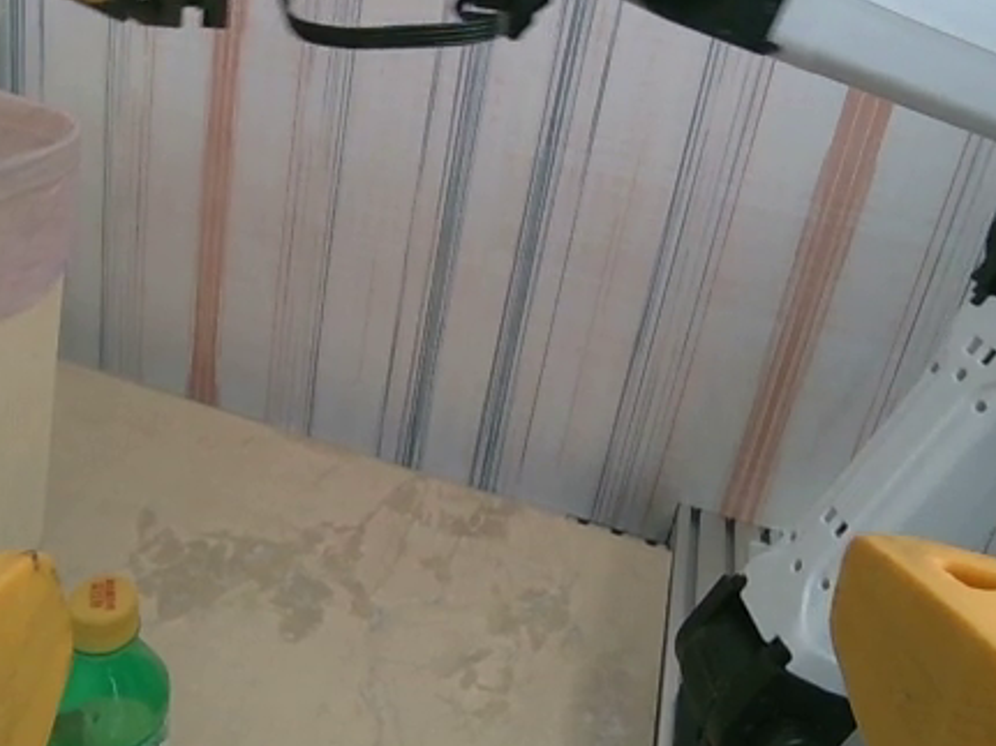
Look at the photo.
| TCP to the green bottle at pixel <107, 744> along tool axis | 0.186 m |
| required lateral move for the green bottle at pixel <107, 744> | left |
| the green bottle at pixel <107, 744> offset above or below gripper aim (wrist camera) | 0.293 m down |
